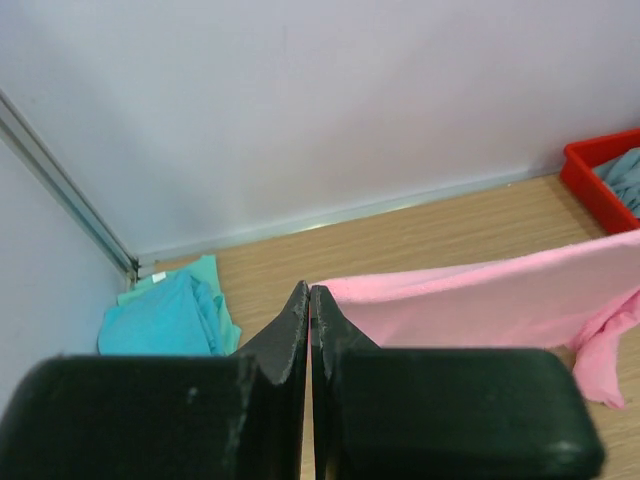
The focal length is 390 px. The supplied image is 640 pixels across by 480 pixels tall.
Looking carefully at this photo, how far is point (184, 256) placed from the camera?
0.806 metres

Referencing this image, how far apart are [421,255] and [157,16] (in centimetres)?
57.1

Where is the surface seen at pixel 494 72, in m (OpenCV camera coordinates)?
(0.292, -0.285, 0.655)

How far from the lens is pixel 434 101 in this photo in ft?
2.202

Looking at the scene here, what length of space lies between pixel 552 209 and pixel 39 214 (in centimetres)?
91.8

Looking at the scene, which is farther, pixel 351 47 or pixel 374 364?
pixel 351 47

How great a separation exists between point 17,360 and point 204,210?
14.84 inches

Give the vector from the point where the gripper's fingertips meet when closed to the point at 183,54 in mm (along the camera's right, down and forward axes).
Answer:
(-179, -268, 368)

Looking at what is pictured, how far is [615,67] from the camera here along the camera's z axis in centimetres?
70.6

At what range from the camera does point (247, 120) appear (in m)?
0.617

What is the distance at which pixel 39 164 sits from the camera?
0.567 meters

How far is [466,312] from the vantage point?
0.669ft

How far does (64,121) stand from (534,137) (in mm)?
841

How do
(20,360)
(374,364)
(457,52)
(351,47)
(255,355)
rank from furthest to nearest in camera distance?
(457,52), (351,47), (20,360), (255,355), (374,364)

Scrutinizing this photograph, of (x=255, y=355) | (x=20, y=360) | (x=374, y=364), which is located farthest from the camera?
(x=20, y=360)

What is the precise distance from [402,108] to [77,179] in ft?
1.801

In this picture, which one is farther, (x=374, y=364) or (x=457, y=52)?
(x=457, y=52)

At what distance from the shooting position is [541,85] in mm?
699

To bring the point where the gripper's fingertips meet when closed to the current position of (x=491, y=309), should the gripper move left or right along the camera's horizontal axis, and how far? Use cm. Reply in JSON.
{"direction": "right", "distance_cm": 9.5}

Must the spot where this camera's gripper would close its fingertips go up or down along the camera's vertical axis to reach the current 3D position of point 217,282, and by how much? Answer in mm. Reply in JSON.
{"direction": "down", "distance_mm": 57}

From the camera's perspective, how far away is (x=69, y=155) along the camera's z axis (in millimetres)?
592

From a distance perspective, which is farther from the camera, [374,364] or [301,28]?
[301,28]

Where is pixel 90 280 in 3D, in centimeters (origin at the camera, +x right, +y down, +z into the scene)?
(-39.6, 6.6, 66.8)

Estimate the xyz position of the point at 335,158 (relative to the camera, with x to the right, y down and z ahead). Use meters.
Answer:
(0.027, -0.153, 0.721)

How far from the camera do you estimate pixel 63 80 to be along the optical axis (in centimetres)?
50.7

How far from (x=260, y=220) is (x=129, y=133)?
0.299 m

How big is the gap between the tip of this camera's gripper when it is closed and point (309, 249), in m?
0.634
